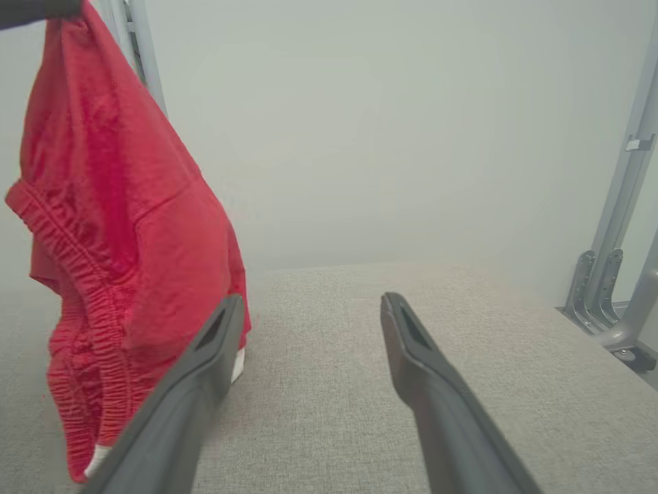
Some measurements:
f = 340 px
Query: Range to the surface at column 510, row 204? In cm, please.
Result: I'd say 80.5 cm.
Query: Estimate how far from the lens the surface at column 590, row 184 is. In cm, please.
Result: I'd say 79.7 cm.
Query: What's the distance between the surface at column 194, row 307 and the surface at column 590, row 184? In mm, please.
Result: Estimated: 922 mm.
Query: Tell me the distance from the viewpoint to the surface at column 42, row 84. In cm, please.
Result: The surface at column 42, row 84 sits about 17.2 cm away.
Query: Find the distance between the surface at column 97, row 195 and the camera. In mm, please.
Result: Estimated at 175 mm.
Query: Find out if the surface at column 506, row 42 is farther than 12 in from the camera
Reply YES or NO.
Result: YES
